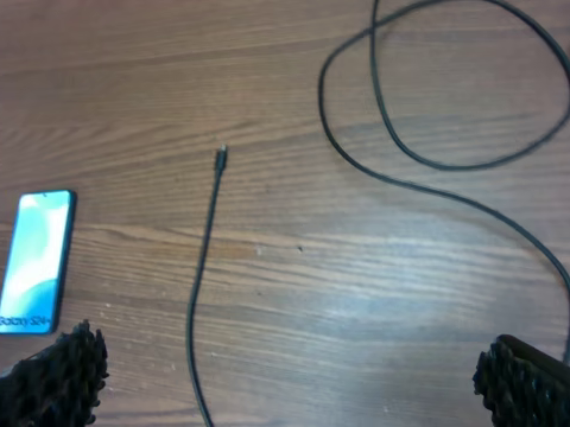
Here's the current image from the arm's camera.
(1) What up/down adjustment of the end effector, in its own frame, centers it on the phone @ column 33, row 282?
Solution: 169 mm down.
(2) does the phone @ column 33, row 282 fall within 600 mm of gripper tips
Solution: Yes.
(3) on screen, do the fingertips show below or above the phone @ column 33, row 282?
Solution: Below.
